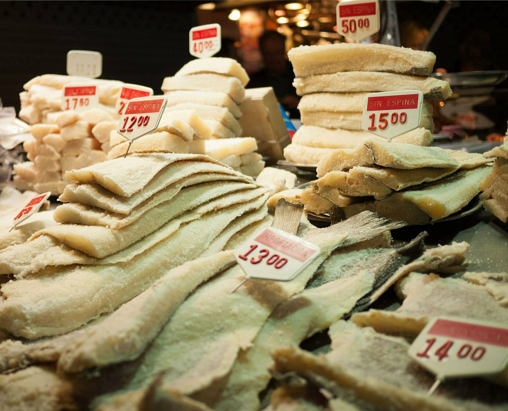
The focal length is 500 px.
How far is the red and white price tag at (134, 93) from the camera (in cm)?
102.9
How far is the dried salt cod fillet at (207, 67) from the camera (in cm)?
117.3
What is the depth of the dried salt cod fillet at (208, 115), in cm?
110.2
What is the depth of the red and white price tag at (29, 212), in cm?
76.2
